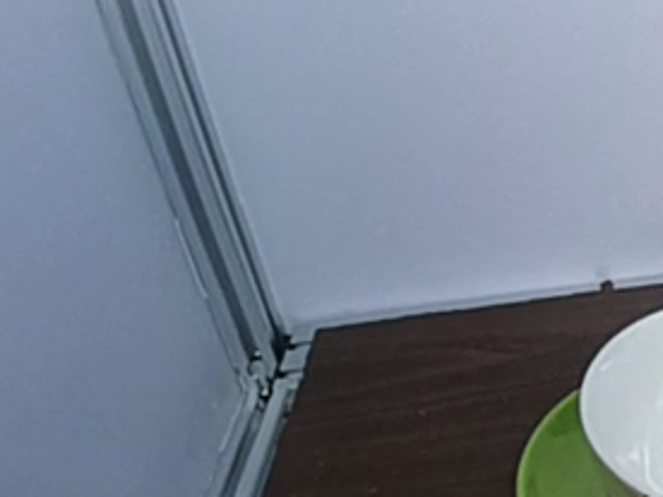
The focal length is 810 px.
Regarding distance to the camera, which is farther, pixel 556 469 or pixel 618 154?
pixel 618 154

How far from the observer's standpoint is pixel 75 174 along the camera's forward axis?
37.4 cm

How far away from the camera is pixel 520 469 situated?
33.3 centimetres

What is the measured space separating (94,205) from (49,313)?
70 mm

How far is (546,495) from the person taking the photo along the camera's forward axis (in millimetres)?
294

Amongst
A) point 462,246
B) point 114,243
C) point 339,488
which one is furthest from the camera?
point 462,246

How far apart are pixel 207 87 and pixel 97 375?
188 millimetres

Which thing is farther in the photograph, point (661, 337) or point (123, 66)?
point (123, 66)

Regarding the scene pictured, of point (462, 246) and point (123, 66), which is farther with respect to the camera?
point (462, 246)

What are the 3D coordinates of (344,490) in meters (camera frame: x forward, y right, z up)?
(0.352, 0.005, -0.109)

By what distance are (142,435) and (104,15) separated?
0.738ft

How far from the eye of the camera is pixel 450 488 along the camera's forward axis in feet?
1.094

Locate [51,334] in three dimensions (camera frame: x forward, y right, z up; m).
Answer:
(0.334, -0.121, -0.035)

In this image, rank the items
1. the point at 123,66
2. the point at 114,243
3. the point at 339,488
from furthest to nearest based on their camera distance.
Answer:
1. the point at 123,66
2. the point at 114,243
3. the point at 339,488

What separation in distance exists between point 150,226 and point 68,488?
6.41 inches

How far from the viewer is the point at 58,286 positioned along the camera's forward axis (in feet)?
1.135

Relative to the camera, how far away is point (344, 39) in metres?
0.441

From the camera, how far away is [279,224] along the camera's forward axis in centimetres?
49.6

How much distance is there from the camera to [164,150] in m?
0.457

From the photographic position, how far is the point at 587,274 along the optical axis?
473 mm

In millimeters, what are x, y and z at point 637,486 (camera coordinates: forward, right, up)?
(214, 88, -67)

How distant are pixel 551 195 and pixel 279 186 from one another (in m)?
0.160

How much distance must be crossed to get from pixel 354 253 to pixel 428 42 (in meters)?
0.138
